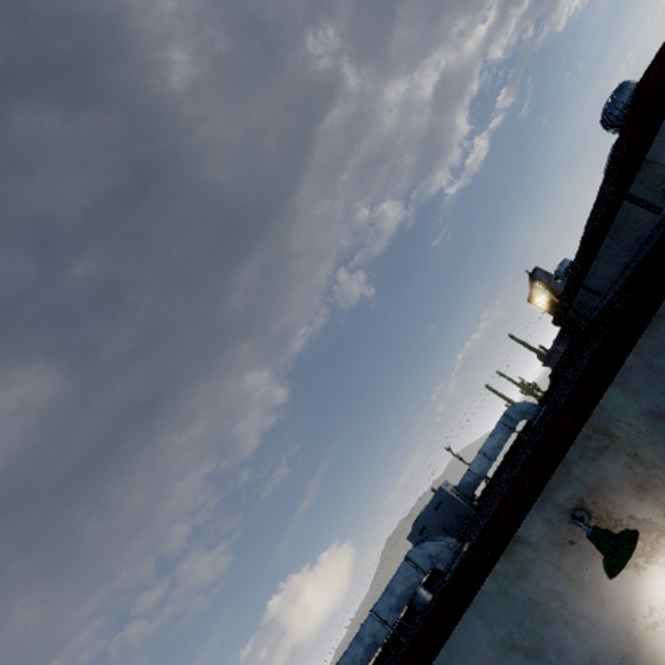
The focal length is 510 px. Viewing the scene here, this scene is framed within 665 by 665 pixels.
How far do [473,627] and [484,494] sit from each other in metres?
8.24

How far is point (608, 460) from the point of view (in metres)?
4.61

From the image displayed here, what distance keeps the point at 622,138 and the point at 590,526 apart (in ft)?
10.6

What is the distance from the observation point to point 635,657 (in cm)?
436

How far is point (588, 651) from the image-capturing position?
4.49m

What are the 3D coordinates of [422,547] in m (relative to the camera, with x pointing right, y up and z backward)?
(1.46, -3.30, -8.05)

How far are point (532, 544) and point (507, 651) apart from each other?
0.98 metres

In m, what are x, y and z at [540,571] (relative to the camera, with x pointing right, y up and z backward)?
(1.96, -2.19, -4.71)

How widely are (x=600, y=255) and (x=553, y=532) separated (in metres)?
4.20

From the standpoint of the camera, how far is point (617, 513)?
454 cm

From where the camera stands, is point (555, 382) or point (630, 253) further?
point (555, 382)

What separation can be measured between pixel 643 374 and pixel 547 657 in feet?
8.85

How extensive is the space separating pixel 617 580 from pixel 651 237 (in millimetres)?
3657

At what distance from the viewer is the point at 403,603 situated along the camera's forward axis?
8.05 metres

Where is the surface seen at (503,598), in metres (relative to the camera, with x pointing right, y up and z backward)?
(1.63, -2.46, -4.79)

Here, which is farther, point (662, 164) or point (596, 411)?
point (596, 411)

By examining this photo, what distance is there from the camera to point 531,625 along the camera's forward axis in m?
4.68

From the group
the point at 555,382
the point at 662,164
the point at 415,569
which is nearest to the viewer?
the point at 662,164

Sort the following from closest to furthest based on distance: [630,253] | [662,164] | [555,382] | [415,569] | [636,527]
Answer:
1. [662,164]
2. [636,527]
3. [630,253]
4. [415,569]
5. [555,382]

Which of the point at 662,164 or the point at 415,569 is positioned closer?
the point at 662,164

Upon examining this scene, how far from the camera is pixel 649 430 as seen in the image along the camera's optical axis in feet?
14.8

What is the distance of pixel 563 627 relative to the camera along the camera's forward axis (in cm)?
458

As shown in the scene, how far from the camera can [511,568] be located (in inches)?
189
